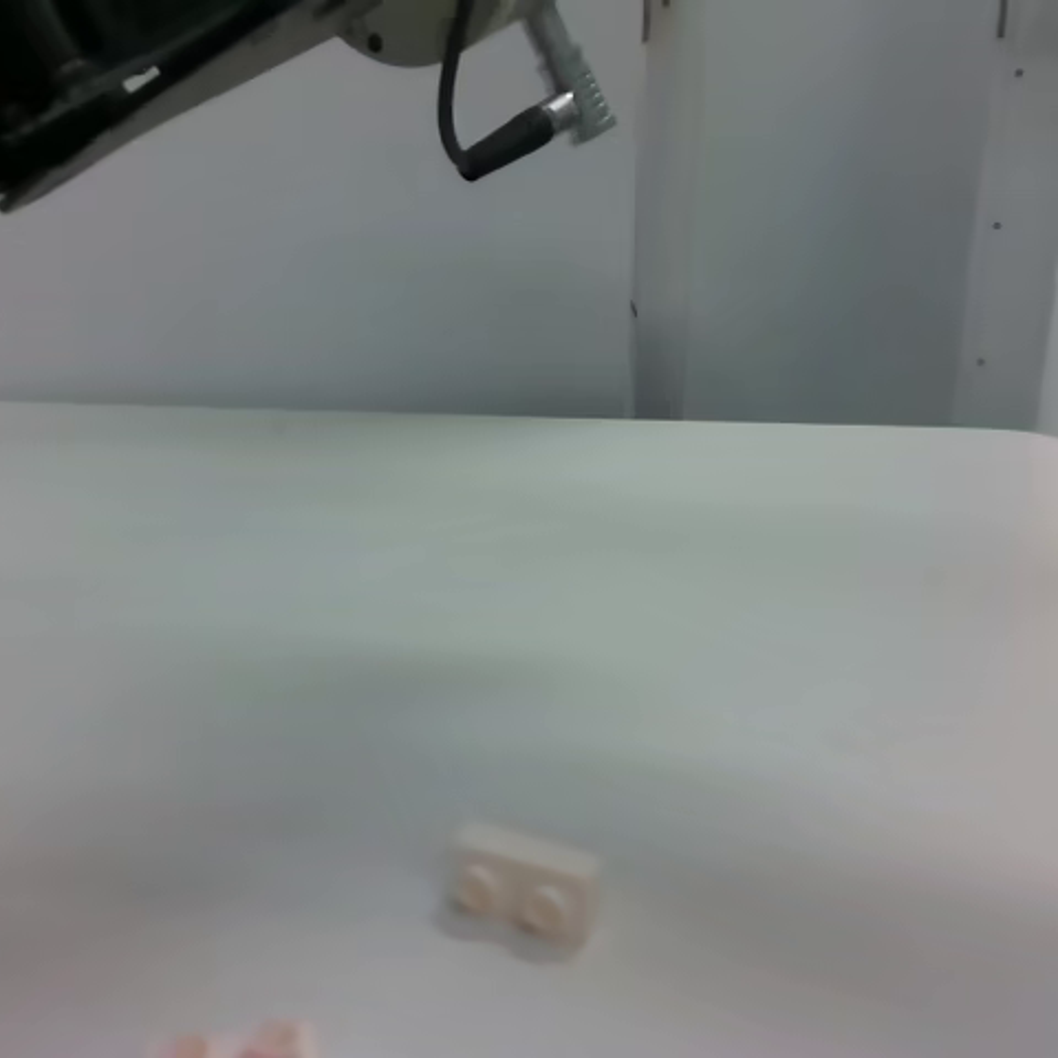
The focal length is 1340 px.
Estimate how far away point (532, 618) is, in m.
0.435
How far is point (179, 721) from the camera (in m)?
0.376
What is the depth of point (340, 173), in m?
0.685
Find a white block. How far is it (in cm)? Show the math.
Position in the image: (525, 878)
Edge pixels: (449, 862), (595, 904)
Span in pixels = √((595 - 449)² + (904 - 862)²) = 152 px
True span ≈ 3.4 cm
Distance from the camera = focal length × true span / span in pixels = 1340 × 3.4 / 152 = 30.0 cm
